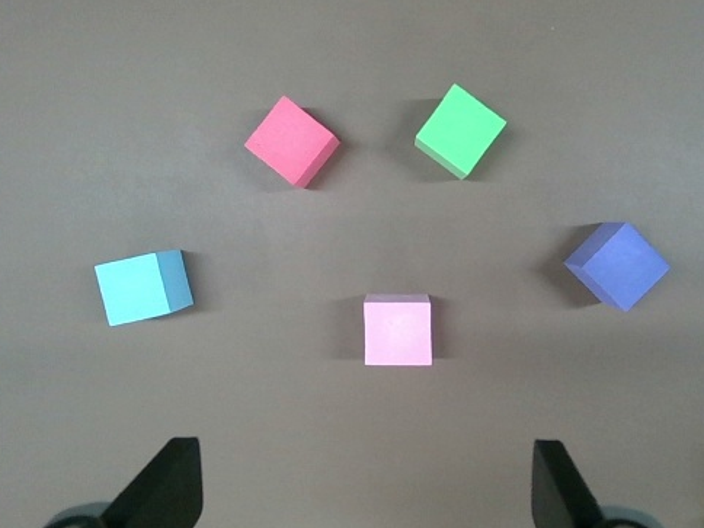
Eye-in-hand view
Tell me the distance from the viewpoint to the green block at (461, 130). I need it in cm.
50.5 cm
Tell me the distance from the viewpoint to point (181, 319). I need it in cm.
60.6 cm
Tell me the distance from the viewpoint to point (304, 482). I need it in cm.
60.9 cm
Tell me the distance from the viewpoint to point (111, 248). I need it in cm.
60.6 cm
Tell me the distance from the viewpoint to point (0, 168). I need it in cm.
60.8 cm
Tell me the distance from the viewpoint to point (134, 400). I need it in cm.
61.7 cm
